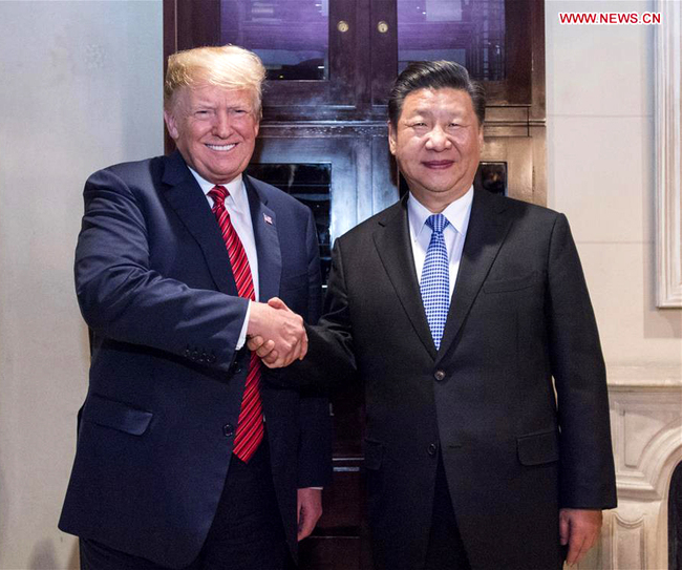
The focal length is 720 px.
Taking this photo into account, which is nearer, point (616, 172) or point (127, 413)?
point (127, 413)

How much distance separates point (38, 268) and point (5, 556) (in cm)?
94

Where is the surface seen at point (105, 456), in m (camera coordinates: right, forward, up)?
(-0.48, 1.48, -0.35)

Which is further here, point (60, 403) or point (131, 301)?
point (60, 403)

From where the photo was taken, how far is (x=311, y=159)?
7.13 feet

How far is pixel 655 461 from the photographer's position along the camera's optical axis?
225 centimetres

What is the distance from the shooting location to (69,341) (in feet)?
7.67

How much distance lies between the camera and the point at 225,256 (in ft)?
5.20

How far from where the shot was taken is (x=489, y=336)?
1.59 meters

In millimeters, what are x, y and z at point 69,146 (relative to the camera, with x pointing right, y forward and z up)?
(-867, 2309, 443)

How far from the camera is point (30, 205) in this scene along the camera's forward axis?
91.2 inches

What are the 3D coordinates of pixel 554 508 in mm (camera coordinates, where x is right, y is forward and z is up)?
(470, 1589, -492)

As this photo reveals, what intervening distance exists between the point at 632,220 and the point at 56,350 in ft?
6.20

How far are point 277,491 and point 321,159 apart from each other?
3.33 feet

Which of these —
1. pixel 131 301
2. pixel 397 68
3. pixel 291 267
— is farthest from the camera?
pixel 397 68

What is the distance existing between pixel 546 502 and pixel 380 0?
4.87ft

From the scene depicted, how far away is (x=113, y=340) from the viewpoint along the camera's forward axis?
1.57 meters

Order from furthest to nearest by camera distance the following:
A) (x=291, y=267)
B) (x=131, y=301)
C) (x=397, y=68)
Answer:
(x=397, y=68), (x=291, y=267), (x=131, y=301)

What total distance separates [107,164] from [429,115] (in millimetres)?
1113

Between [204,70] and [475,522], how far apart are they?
3.85 ft

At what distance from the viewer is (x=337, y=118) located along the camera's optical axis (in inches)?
84.9

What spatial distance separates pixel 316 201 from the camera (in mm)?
2176
